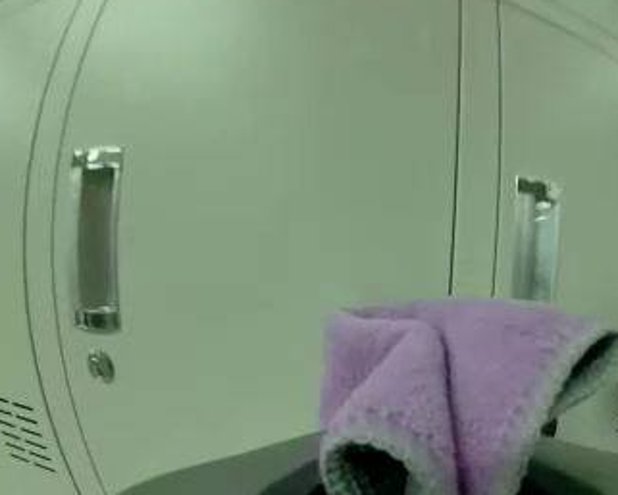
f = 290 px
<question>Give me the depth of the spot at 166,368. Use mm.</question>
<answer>Roughly 175 millimetres from the viewpoint.</answer>
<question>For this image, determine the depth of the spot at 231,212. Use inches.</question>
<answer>It's 6.7 inches away.</answer>
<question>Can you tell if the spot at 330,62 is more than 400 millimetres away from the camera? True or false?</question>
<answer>False</answer>
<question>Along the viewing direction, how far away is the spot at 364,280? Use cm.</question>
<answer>Approximately 16.6 centimetres.</answer>
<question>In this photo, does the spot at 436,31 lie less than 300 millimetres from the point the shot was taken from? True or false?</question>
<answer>True</answer>
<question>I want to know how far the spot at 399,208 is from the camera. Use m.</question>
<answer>0.164 metres from the camera.</answer>
